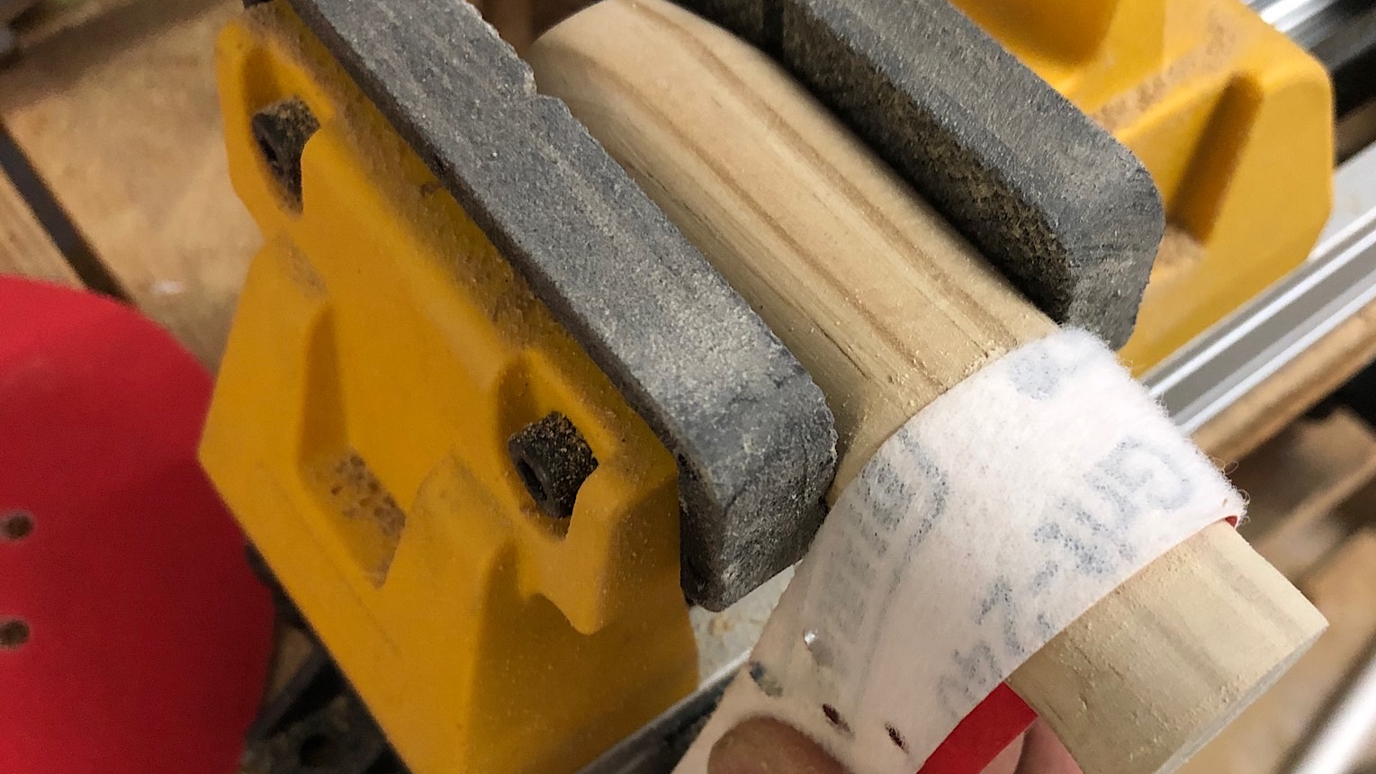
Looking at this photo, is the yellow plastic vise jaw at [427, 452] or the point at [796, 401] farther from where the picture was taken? the yellow plastic vise jaw at [427, 452]
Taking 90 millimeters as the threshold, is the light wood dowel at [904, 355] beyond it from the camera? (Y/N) Y
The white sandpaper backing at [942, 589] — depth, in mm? 202 millimeters
